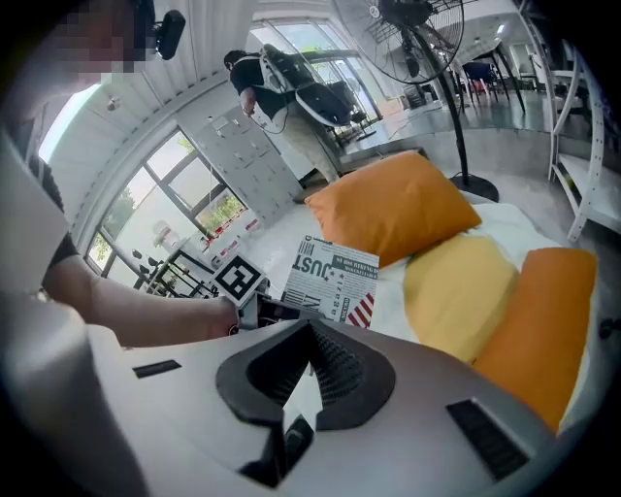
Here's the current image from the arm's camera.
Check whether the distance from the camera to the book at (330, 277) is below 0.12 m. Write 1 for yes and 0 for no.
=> 0
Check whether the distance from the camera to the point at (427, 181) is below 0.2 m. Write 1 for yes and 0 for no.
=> 0
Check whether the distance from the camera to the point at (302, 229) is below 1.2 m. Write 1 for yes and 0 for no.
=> 0
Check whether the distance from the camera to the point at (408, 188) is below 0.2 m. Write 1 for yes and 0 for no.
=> 0
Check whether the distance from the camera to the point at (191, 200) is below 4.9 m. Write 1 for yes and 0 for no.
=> 1
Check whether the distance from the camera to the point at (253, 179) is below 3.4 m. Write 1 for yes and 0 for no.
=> 1
